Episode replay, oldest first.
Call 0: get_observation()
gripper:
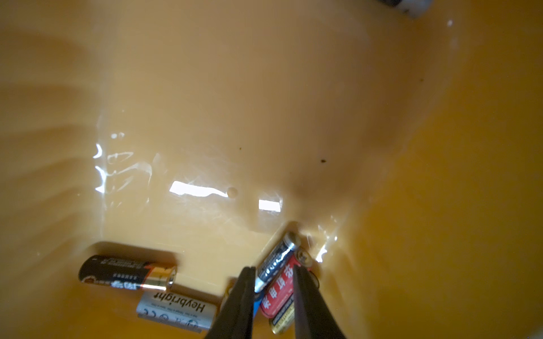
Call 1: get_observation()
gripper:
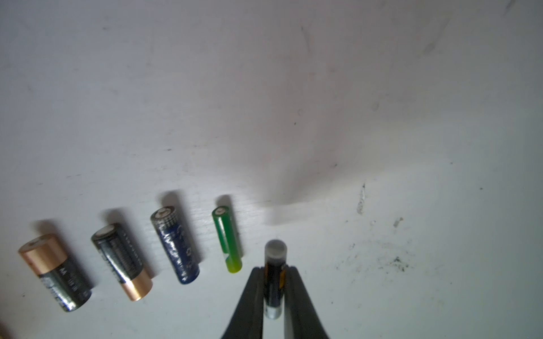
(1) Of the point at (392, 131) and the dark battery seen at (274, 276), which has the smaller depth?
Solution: That's the dark battery seen at (274, 276).
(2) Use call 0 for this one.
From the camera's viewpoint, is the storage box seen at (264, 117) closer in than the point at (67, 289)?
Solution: yes
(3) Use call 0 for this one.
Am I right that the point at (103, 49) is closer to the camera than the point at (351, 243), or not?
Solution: yes
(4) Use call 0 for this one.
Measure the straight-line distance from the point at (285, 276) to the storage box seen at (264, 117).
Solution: It's about 8.8 cm.
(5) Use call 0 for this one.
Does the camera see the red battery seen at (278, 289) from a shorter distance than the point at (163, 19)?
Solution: no
